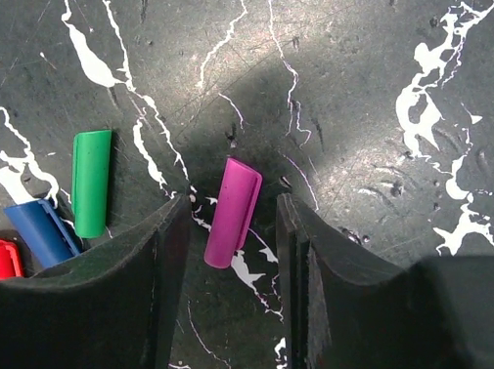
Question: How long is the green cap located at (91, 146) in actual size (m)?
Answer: 0.04 metres

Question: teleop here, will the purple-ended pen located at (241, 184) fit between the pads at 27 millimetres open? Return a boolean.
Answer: True

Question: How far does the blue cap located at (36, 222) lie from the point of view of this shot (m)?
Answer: 0.14 metres

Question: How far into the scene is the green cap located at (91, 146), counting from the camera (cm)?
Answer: 14 centimetres

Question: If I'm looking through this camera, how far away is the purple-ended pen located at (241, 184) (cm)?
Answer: 14 centimetres

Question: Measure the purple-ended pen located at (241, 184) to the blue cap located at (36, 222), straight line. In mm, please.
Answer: 79 millimetres

